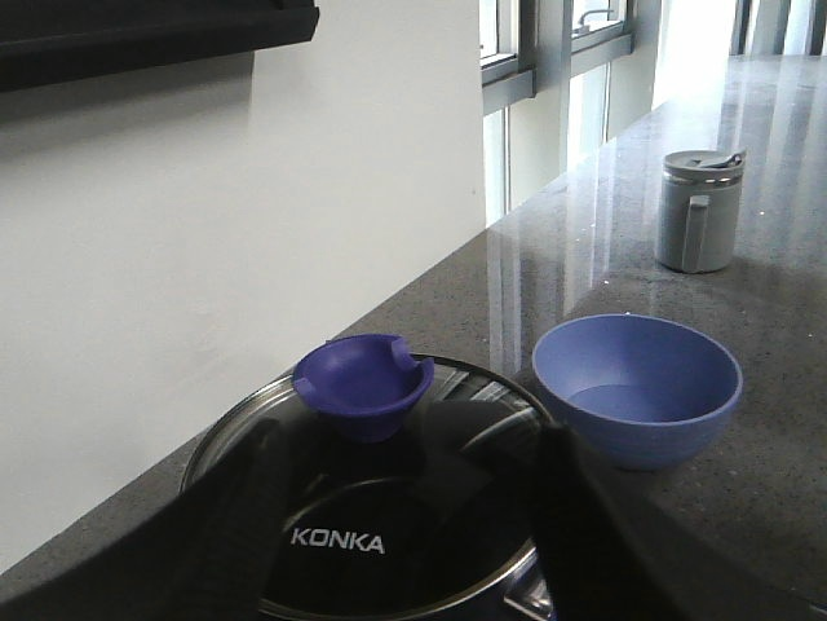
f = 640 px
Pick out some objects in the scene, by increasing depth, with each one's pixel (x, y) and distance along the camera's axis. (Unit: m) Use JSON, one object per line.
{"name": "dark blue bowl", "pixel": [365, 384], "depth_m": 0.283}
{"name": "light blue bowl", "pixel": [649, 393], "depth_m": 0.529}
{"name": "gray mug with lid", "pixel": [701, 193], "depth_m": 0.700}

